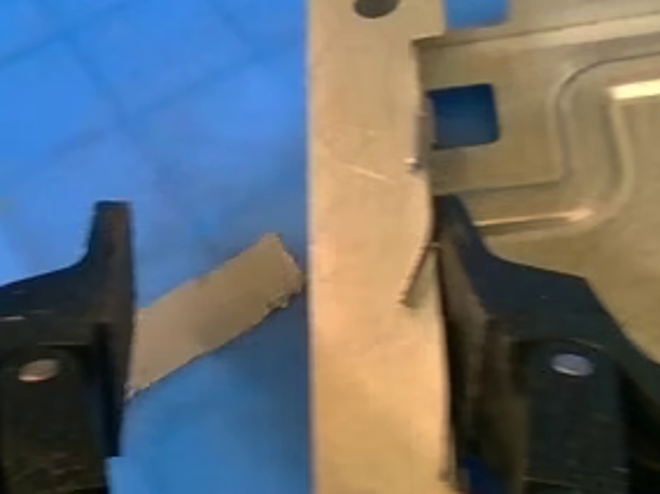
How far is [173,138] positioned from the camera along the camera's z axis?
26.5 cm

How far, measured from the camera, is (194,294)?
235 millimetres

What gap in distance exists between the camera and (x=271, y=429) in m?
0.22

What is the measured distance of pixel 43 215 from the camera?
0.829ft

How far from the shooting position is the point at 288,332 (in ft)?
0.76

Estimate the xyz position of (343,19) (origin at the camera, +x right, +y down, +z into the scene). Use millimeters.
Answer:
(2, -47, 209)

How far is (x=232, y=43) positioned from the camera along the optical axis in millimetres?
285

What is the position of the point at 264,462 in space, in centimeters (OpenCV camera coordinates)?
(-1.4, 4.5, 21.2)

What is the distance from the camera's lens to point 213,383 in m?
0.22

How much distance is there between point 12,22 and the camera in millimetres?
300

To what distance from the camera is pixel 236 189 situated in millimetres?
254

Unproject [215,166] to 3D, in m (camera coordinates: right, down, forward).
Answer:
(-0.030, -0.021, 0.258)
